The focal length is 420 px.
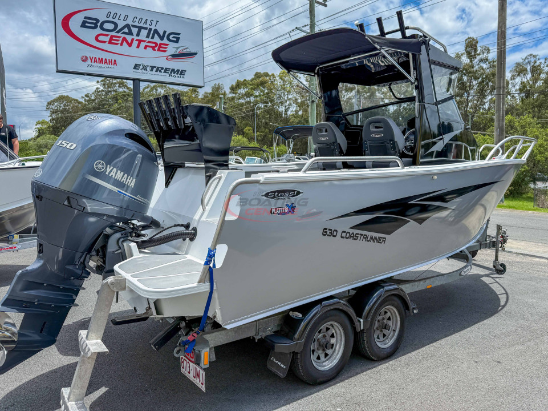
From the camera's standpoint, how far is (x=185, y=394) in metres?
3.18

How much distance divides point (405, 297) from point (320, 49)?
310 centimetres

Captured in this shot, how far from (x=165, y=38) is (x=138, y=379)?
1629 cm

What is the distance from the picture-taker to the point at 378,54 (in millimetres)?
5016

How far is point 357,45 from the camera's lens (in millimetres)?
4770

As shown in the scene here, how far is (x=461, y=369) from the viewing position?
3.54 m

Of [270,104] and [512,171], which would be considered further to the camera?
[270,104]

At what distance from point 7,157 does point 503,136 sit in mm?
16249

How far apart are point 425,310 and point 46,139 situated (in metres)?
60.5

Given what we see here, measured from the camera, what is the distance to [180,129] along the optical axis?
3406 mm

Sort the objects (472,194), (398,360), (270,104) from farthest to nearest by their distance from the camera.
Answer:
(270,104) > (472,194) > (398,360)

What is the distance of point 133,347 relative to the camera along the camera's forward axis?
13.2ft

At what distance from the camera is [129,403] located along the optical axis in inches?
120

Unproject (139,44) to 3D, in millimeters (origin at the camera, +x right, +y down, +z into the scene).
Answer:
(-5290, -6337, 16406)

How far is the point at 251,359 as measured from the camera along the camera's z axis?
3.78 metres

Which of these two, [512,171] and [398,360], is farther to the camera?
[512,171]

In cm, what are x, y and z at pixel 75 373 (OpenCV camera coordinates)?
(-125, 106, 262)

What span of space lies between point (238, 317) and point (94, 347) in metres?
0.92

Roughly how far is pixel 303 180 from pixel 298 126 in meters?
6.76

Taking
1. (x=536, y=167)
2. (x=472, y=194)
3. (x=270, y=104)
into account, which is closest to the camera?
(x=472, y=194)

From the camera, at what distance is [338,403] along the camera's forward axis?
120 inches

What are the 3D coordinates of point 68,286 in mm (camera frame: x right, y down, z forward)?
(-1526, 602, 3080)

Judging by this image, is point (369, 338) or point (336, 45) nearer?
point (369, 338)
